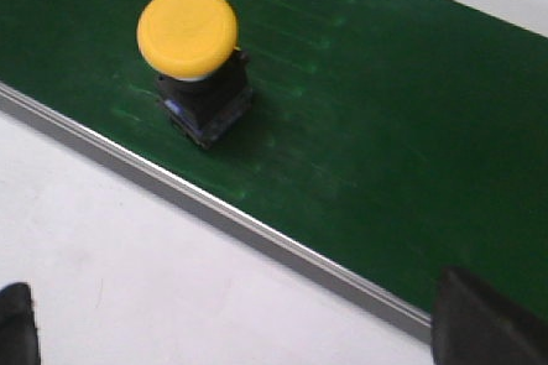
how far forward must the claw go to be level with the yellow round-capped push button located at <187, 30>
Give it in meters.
0.124
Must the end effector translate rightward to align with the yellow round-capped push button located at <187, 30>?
nope
